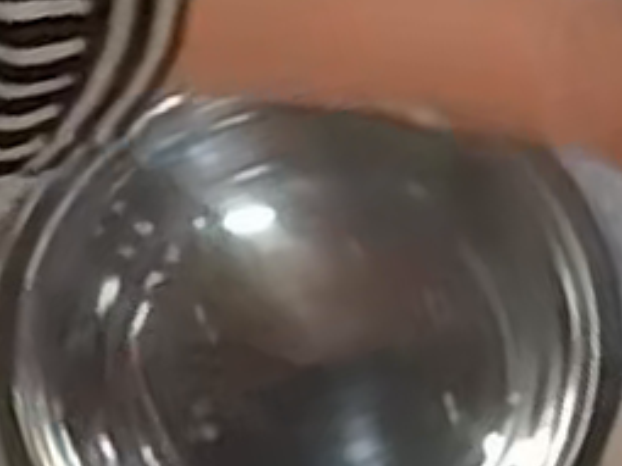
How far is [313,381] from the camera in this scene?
598mm

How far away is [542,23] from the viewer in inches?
19.29

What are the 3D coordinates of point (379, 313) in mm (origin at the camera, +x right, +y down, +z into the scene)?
(23, 27, 610)

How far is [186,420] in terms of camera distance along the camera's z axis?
0.595 metres

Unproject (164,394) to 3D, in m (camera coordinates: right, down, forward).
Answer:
(-0.047, 0.052, 0.608)

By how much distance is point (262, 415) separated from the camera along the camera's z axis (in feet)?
1.961

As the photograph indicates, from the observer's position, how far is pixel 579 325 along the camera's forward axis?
21.58 inches

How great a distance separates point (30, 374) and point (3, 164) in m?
0.100

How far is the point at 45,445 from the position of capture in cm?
53.9

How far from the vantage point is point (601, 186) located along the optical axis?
55.1 centimetres

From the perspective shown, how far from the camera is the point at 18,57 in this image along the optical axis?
0.441 m

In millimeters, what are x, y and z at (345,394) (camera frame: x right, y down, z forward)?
(11, 52, 594)

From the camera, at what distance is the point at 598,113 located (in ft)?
1.619
